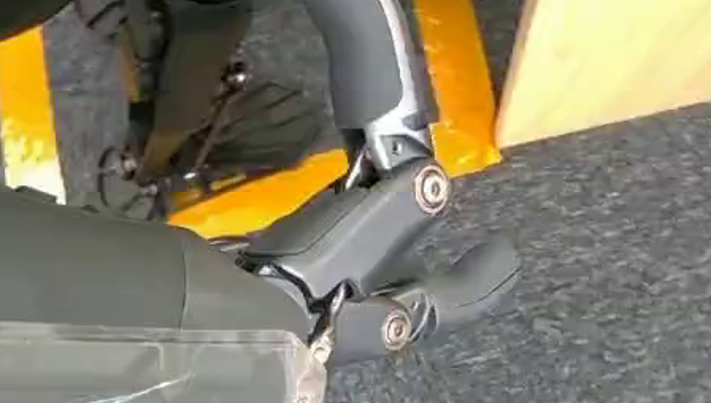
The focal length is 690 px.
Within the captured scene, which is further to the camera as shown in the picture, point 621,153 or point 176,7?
point 621,153

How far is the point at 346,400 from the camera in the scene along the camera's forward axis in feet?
2.325

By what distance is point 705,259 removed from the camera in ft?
2.227

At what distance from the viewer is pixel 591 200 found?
699 millimetres

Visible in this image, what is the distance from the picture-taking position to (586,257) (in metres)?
0.693

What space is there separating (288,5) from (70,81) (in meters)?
0.263

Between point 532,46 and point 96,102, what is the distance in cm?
54.2

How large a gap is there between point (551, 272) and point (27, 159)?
0.582m

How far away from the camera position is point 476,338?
698mm

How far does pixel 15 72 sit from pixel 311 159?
363mm

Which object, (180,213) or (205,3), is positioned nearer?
(205,3)

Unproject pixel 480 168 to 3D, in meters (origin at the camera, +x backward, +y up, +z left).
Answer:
(-0.718, 0.035, -0.132)

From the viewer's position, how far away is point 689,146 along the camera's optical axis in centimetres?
69.3

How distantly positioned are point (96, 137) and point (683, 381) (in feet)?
2.191

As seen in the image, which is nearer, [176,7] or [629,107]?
[176,7]

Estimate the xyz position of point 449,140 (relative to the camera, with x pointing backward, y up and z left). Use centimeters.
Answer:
(-72.7, 6.6, -10.1)

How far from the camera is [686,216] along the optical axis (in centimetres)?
68.5

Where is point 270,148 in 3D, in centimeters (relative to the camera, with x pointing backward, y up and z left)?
(-73.5, 5.8, 8.9)

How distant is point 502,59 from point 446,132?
0.335ft

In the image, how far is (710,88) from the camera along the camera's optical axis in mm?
635

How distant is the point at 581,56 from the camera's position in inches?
18.07
